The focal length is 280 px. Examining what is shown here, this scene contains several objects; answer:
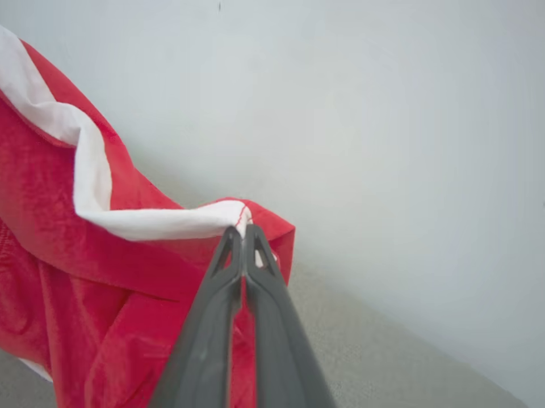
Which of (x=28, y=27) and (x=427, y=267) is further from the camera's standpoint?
(x=28, y=27)

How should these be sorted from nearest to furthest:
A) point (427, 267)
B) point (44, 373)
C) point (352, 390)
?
point (44, 373)
point (352, 390)
point (427, 267)

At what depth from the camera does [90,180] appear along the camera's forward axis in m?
0.12

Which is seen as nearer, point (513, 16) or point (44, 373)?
point (44, 373)

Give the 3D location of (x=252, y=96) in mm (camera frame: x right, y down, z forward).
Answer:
(-35, -187, 477)

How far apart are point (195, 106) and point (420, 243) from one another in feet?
1.54

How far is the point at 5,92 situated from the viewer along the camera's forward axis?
0.12 m

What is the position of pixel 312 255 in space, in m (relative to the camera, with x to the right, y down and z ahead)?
(0.079, 0.102, 0.563)

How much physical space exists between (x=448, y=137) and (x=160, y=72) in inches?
20.04

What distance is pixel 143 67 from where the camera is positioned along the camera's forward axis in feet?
1.78

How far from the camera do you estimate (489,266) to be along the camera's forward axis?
1.431 ft

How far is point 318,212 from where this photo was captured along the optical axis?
0.52 meters

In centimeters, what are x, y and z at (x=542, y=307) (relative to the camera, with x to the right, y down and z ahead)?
(40.4, 15.6, 42.7)

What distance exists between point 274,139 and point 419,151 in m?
0.23

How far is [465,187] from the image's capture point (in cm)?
40.7

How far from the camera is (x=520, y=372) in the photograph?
0.48 meters

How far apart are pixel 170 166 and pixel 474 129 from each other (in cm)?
55.2

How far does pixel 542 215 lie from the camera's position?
0.38 meters

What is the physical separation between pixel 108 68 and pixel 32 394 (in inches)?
24.83

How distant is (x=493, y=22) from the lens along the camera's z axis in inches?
12.69

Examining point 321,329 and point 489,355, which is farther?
point 489,355

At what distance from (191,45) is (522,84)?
1.592 ft

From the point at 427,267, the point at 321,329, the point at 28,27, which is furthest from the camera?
the point at 28,27
